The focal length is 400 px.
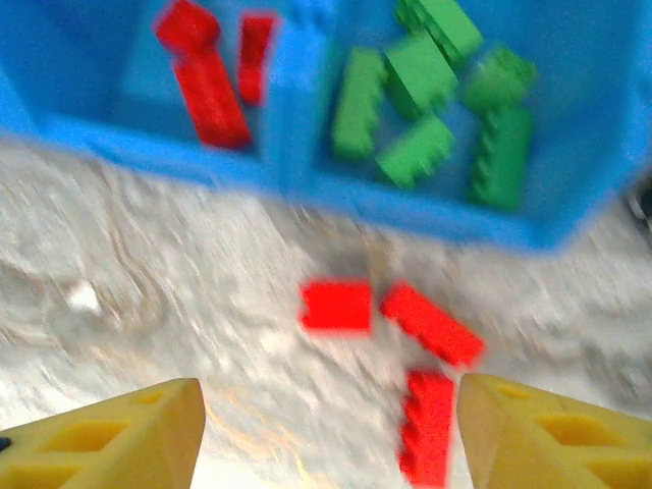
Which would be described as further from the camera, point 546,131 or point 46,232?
point 46,232

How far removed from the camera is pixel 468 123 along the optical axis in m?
0.276

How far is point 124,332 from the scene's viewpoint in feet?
0.860

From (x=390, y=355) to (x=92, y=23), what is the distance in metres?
0.284

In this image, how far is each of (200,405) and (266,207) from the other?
0.192 m

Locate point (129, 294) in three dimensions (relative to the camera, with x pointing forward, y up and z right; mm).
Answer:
(265, -33, -132)

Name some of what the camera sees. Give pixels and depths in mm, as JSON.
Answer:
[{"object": "bin", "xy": [295, 173], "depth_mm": 206}]

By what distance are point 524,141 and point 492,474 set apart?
0.716 feet

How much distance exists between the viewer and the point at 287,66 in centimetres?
16.4

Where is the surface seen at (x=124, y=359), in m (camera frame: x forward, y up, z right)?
(0.260, -0.075, -0.133)

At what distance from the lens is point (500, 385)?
8.3 centimetres

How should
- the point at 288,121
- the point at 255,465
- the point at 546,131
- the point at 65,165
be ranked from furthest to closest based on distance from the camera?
the point at 65,165
the point at 255,465
the point at 546,131
the point at 288,121

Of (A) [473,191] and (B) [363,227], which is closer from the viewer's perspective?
(A) [473,191]

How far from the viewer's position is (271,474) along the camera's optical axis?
25.3 centimetres

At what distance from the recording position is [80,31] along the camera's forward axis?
0.781 ft

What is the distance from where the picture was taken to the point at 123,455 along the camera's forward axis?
6.0 centimetres

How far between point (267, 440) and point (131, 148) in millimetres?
196

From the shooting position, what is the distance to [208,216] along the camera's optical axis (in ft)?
0.889
